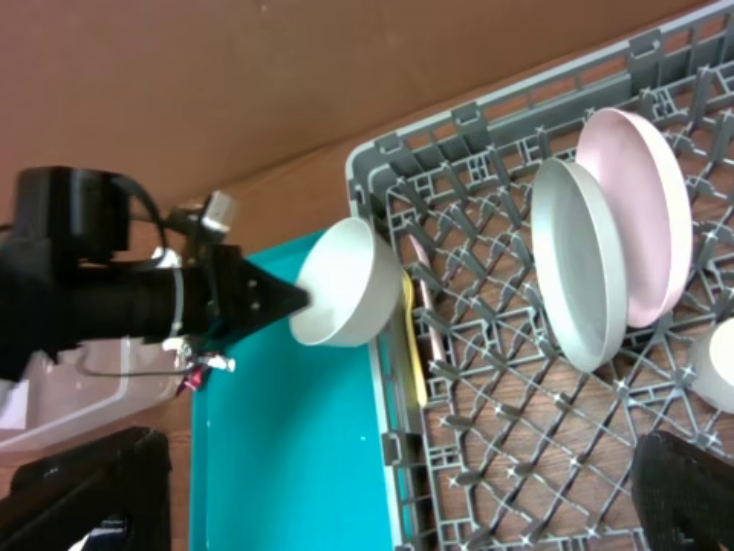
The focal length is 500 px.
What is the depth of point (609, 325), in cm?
34.7
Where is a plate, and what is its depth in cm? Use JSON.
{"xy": [626, 155], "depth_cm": 41.8}
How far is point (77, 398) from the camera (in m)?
0.787
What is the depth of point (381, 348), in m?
0.513
